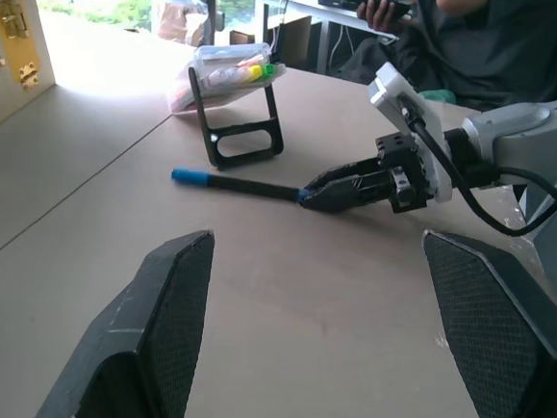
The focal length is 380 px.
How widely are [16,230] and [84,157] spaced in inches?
4.13

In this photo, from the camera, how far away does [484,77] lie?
0.87 meters

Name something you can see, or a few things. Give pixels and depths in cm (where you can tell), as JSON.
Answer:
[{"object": "black loop stand", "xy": [233, 102]}, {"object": "seated person", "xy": [472, 24], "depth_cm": 86.4}]

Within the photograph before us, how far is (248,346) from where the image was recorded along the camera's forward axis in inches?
8.70

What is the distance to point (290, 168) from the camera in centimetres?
38.5

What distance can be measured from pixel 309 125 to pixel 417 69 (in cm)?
59.2

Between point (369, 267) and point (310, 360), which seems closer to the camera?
point (310, 360)

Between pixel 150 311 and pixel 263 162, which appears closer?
pixel 150 311

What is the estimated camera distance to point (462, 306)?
81 millimetres

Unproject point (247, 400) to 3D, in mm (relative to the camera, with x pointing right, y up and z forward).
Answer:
(-16, -100, 196)

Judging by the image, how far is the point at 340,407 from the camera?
199 millimetres

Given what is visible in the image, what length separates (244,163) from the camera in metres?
0.38

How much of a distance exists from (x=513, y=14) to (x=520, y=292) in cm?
99.3

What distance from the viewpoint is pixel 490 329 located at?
2.77 inches

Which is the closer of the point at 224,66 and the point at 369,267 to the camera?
the point at 369,267

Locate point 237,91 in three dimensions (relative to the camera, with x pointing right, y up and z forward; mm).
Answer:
(-40, 116, 378)

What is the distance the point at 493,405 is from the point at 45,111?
1.544 feet

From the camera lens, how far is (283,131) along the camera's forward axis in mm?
445
